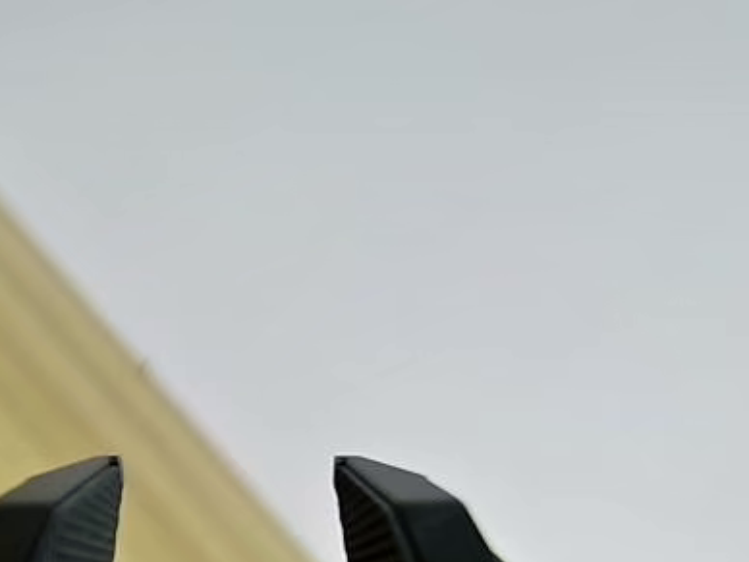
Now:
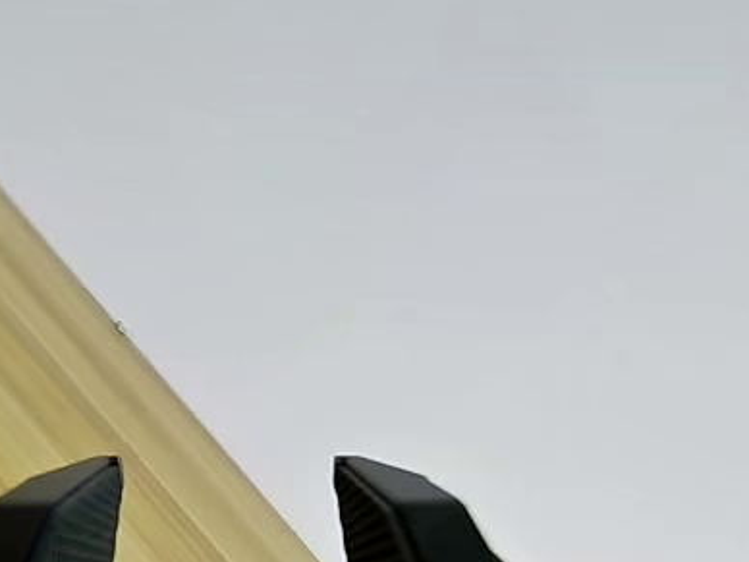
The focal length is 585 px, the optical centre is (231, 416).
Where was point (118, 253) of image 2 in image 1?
[142, 296]
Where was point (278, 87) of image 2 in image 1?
[300, 125]
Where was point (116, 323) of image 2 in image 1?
[141, 361]
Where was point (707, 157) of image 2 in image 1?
out of view
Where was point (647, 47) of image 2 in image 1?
[683, 64]
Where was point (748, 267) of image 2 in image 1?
out of view
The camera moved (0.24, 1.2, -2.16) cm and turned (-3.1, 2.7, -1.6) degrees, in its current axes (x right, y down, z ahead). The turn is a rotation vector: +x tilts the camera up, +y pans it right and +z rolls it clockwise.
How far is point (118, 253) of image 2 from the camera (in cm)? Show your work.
In image 1: (142, 296)
Lens distortion: small
With the camera's turn undone = (142, 296) rotated by (3.1, -2.7, 1.6) degrees = (116, 259)
Shift in y = 259 − 253 = 6 px, too small to triangulate
Estimated depth ≈ 73.3 cm
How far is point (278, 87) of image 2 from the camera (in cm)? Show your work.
In image 1: (300, 125)
Lens distortion: small
With the camera's turn undone = (300, 125) rotated by (3.1, -2.7, 1.6) degrees = (282, 88)
Shift in x = 282 − 278 = 4 px, too small to triangulate
Estimated depth ≈ 65.0 cm
